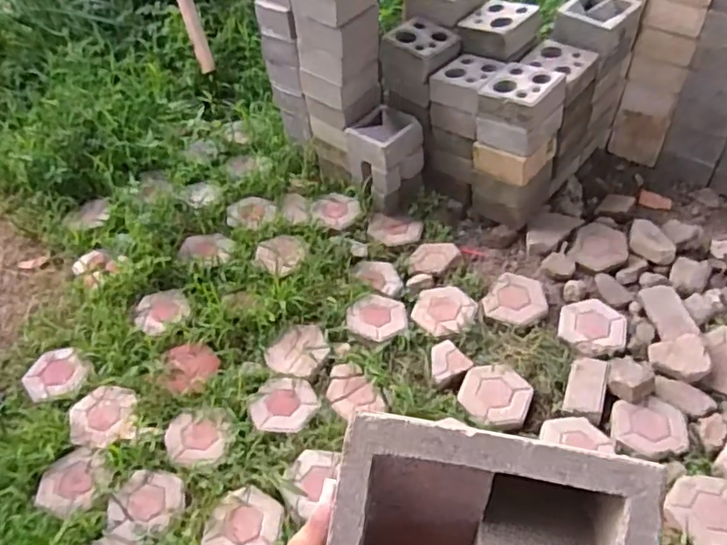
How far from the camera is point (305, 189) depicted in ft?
7.840

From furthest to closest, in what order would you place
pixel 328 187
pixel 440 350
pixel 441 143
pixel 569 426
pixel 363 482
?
pixel 328 187 > pixel 441 143 > pixel 440 350 > pixel 569 426 > pixel 363 482

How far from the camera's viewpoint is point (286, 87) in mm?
2343

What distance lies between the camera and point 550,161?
210.3cm

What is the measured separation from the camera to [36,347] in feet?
6.392

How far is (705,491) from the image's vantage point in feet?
4.933

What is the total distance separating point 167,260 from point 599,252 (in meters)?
1.476

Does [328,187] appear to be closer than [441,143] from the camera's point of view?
No

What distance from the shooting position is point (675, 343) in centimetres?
175.6

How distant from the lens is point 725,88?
208.2 centimetres

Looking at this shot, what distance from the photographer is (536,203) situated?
7.172 feet

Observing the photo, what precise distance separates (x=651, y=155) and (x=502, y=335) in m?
1.059

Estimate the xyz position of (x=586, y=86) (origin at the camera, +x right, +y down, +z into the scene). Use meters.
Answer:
(0.740, -0.611, 2.053)

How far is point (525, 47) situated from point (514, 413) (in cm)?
126.1

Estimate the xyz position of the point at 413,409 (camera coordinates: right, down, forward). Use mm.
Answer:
(149, 408, 1728)

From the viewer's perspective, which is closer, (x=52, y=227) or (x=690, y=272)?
(x=690, y=272)

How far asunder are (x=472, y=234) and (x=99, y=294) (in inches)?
53.22

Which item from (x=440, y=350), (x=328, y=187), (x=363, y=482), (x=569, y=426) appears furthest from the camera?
(x=328, y=187)

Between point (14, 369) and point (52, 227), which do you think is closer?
point (14, 369)

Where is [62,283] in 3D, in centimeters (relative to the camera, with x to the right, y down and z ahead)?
(-109.0, 4.2, 212.5)

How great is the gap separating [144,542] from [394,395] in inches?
30.87

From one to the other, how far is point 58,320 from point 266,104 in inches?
50.53

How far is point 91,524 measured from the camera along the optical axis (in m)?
1.448
